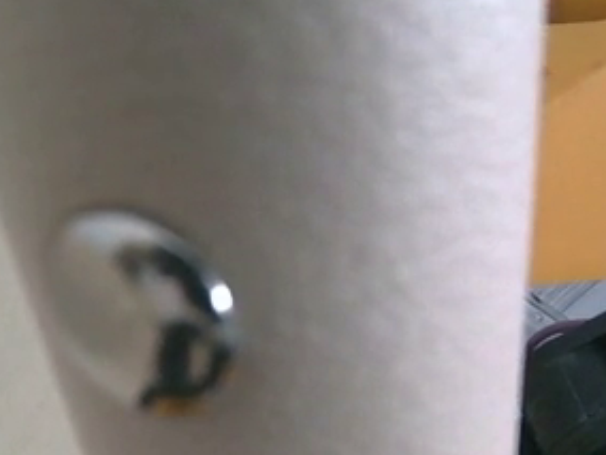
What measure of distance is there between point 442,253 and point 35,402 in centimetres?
36.4

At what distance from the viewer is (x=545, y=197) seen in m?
0.08

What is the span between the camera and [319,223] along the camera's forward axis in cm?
4.2

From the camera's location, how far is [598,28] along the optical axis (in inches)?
3.42

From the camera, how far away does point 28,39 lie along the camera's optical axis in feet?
0.14

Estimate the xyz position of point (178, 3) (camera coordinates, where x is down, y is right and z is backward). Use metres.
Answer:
(-0.010, -0.006, -0.040)

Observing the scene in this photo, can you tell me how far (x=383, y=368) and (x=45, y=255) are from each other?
0.063ft

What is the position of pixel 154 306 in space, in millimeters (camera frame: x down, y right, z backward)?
(4, -8, -43)

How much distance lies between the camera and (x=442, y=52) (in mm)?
43

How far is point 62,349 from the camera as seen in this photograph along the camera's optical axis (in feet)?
0.15

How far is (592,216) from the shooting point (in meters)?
0.09

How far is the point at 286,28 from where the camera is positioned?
4.0 cm

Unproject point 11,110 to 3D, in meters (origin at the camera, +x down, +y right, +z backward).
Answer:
(-0.006, -0.015, -0.044)

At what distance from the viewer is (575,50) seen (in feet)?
0.28

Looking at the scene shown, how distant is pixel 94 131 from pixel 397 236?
0.02m
